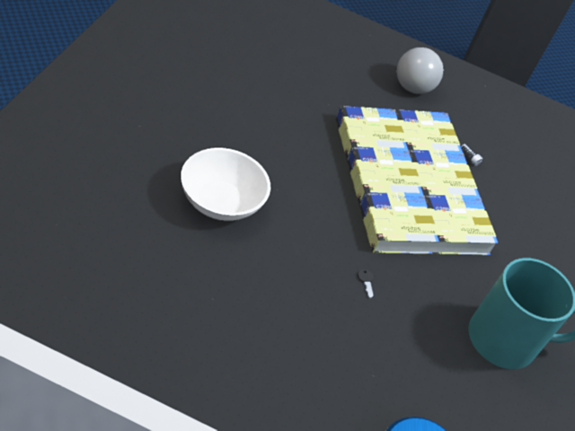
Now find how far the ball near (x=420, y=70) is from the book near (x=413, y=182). They're about 20.1 cm apart.
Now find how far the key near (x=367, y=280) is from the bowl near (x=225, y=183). They're about 21.1 cm apart.
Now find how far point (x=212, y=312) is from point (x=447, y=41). They're about 192.4 cm apart.
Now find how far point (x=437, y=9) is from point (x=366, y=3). They're about 24.3 cm apart.
